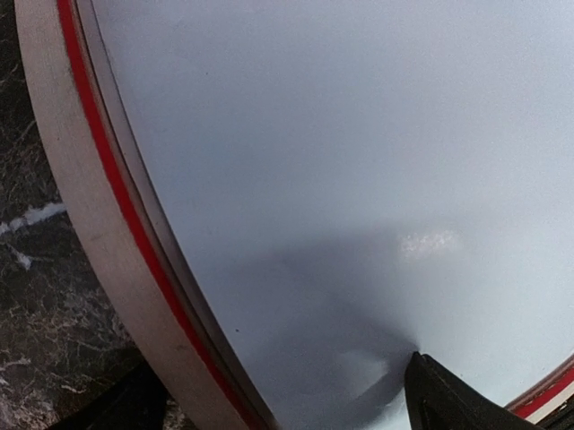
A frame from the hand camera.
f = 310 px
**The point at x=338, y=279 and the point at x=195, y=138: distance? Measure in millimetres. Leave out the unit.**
55

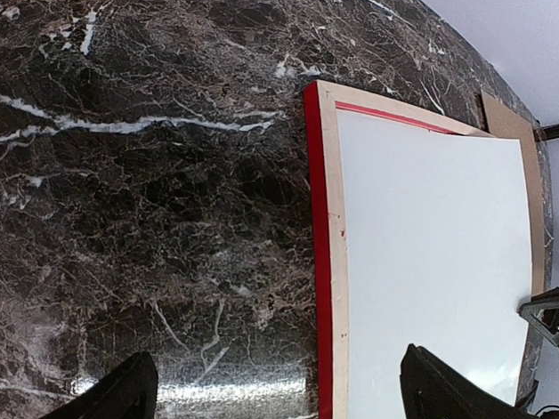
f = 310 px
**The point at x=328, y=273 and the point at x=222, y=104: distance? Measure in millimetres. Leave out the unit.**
138

